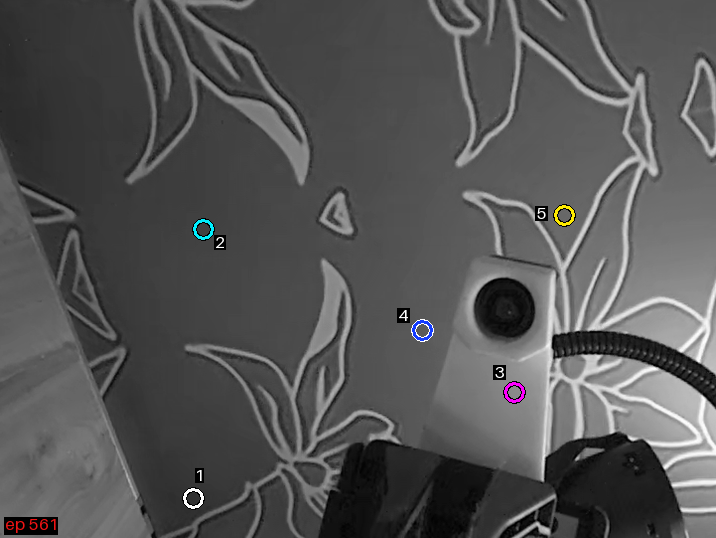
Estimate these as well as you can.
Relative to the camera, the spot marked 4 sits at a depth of 68.9 cm.
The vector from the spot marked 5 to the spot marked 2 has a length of 35.9 cm.
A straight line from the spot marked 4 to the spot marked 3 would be 45.3 cm long.
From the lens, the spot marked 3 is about 23.6 cm away.
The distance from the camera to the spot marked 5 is 66.6 cm.
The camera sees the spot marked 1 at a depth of 72.7 cm.
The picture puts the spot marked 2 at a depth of 68.4 cm.
